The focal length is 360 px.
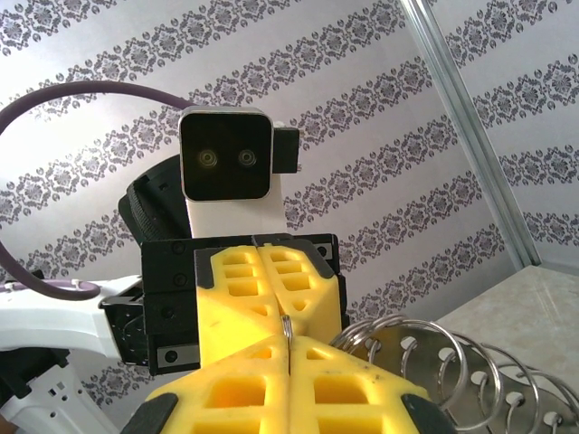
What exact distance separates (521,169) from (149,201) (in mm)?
733

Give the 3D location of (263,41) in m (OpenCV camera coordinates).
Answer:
(-0.052, -0.358, 0.705)

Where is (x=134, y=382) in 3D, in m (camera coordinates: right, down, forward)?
(-0.318, 0.332, 0.721)

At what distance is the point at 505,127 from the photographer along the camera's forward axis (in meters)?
0.69

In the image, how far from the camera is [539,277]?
70.2cm

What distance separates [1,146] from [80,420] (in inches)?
21.30

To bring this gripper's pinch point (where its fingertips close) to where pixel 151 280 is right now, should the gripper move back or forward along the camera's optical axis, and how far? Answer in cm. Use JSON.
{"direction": "forward", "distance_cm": 6.9}

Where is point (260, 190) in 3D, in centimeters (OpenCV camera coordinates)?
(-1.5, -1.5, 17.7)

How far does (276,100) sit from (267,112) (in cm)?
3.0

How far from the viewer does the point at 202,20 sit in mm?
688

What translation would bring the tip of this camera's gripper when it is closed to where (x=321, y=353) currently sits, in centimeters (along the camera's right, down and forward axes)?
(0.7, -0.5, -1.3)

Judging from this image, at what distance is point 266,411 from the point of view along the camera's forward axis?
0.191 feet

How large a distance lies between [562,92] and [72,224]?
0.88m

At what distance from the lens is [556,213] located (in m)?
0.68

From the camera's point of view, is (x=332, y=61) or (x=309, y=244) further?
(x=332, y=61)

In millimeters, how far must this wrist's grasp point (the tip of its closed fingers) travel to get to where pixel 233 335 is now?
22

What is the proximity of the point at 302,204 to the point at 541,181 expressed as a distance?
1.515ft

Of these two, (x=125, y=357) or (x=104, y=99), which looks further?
(x=104, y=99)

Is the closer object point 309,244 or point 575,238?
point 309,244

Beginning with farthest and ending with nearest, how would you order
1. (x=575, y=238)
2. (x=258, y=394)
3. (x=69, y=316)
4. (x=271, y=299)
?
(x=575, y=238), (x=69, y=316), (x=271, y=299), (x=258, y=394)

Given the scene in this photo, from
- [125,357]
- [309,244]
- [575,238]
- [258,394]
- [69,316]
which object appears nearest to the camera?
[258,394]

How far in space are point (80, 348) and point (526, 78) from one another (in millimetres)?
744

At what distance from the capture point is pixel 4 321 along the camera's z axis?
0.33 metres

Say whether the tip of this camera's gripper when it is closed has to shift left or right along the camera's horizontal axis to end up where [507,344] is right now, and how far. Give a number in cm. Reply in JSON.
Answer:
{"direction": "right", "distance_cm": 35.5}

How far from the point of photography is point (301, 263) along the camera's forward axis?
0.14m

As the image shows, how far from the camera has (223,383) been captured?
70mm

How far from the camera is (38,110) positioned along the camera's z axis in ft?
2.17
